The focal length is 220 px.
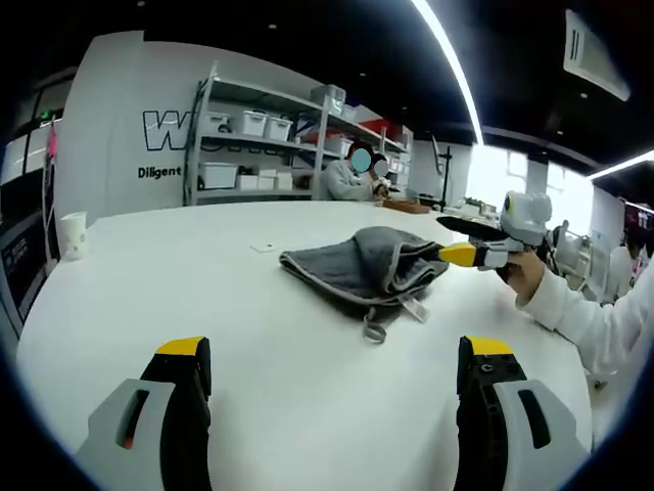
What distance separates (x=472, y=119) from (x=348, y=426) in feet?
15.846

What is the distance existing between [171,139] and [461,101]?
480.4 cm

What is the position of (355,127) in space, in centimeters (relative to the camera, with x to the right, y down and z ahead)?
(38.7, -186.4, 308.9)

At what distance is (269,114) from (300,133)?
63.2 cm

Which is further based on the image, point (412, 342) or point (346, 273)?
point (346, 273)

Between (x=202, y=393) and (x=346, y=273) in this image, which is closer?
(x=202, y=393)

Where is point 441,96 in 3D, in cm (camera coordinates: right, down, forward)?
(211.8, -281.2, 301.1)

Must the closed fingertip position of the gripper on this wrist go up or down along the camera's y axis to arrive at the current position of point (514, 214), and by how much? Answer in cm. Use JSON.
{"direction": "up", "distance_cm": 9.3}

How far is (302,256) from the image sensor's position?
12.35 inches

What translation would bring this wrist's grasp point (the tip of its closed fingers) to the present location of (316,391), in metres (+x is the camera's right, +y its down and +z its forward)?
(-0.008, 0.059, 0.011)

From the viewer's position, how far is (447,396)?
4.98 inches

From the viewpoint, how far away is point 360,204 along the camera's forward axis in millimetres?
1505

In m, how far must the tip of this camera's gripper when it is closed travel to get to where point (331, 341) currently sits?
0.082

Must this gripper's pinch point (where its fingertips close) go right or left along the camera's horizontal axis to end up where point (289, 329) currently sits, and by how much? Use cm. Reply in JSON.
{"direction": "left", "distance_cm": 3.9}

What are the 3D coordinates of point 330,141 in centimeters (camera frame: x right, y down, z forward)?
(-0.5, -158.2, 308.6)

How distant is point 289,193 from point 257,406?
8.426 feet

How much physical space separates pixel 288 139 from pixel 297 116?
41.8 cm

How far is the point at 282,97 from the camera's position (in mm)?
2022

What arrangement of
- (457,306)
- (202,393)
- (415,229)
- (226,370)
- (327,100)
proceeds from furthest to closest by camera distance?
(327,100), (415,229), (457,306), (226,370), (202,393)

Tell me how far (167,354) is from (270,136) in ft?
7.701

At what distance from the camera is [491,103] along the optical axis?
2699 millimetres

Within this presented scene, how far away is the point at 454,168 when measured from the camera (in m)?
5.517

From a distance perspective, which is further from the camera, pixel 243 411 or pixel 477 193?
pixel 477 193

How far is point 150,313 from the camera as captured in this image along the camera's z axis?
0.169 metres

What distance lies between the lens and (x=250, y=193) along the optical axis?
89.99 inches

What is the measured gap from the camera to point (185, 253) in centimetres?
33.7

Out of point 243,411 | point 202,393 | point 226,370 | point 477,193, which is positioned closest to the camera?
point 202,393
